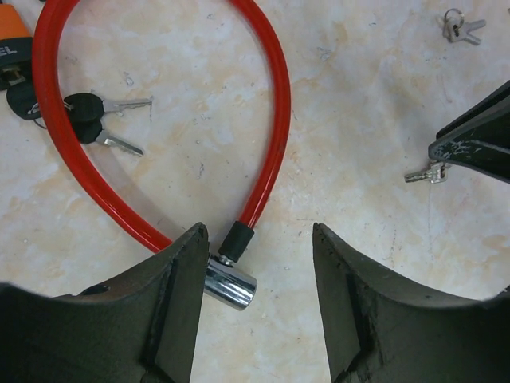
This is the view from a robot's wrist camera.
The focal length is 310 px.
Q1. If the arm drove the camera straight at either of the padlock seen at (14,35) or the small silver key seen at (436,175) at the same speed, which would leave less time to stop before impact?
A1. the padlock

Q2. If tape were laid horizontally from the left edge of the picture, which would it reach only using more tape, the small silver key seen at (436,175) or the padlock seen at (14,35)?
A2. the small silver key

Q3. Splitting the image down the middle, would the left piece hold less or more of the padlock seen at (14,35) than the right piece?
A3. more

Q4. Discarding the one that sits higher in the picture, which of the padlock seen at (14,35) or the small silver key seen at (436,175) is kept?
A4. the small silver key

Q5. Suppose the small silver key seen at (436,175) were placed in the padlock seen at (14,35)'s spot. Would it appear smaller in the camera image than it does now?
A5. no

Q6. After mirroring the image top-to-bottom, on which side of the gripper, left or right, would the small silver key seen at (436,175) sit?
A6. right

